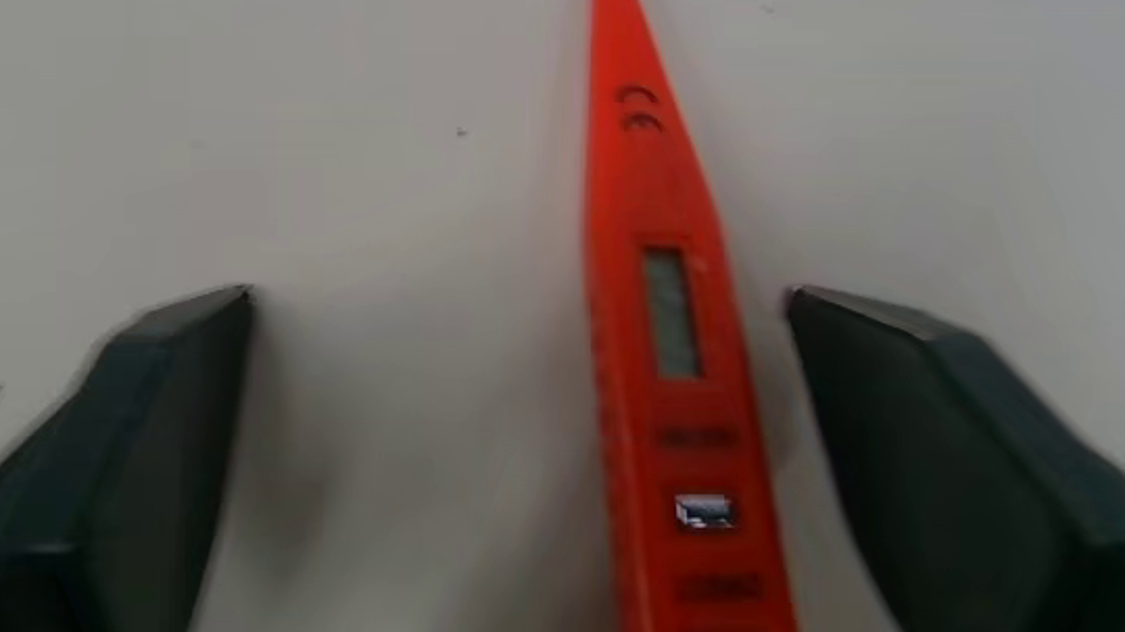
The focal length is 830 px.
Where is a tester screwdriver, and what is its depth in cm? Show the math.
Position in the image: (671, 372)
Opposite edges: (590, 327), (735, 310)
Size in pixels = √((735 − 590)² + (327 − 310)²) = 146 px
Physical size ≈ 1.7 cm
Distance = focal length × physical size ÷ size in pixels = 830 × 1.7 ÷ 146 = 9.7 cm
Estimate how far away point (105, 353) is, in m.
0.08
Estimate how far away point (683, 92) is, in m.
0.12
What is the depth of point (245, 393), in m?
0.10
